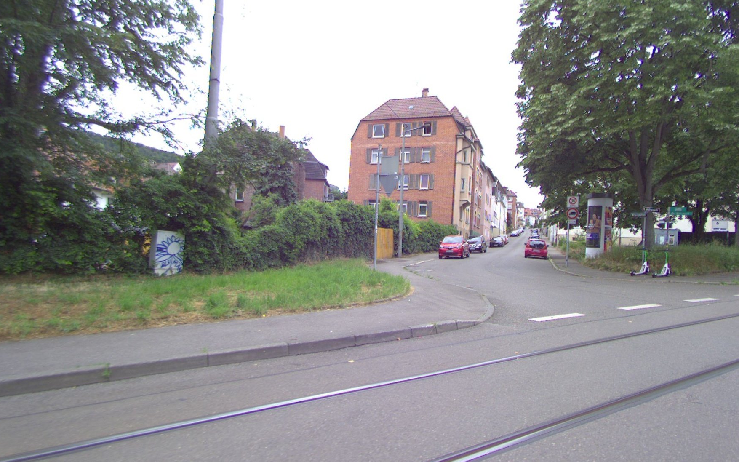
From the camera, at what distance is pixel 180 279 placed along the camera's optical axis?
1017cm

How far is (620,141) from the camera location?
2148 centimetres

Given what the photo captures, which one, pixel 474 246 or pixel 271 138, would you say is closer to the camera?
pixel 271 138

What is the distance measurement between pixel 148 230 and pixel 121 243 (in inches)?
27.6

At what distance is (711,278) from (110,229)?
826 inches

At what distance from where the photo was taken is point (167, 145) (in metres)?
14.1

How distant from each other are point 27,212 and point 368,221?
14.6m

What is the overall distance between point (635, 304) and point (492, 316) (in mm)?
3951

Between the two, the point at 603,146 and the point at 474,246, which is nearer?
the point at 603,146

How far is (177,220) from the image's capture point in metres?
11.3

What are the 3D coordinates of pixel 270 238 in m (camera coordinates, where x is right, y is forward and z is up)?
(-3.47, 14.41, -0.26)

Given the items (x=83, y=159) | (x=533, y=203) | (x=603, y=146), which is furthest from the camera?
(x=533, y=203)

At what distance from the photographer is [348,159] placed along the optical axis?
168ft

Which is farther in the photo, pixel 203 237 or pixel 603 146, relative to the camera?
pixel 603 146

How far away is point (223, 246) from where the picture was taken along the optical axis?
1285cm

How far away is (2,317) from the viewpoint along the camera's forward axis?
578 cm

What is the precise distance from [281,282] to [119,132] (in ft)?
24.3

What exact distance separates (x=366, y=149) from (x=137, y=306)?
147ft

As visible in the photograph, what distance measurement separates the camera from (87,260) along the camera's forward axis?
1016 centimetres

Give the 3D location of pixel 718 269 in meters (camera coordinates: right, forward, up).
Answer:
(16.77, 20.24, -1.78)

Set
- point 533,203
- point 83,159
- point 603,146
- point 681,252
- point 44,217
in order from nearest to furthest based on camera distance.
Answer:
point 44,217 → point 83,159 → point 681,252 → point 603,146 → point 533,203

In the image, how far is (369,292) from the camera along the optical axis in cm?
889

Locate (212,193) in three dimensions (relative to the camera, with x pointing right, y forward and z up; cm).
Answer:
(-457, 1200, 106)
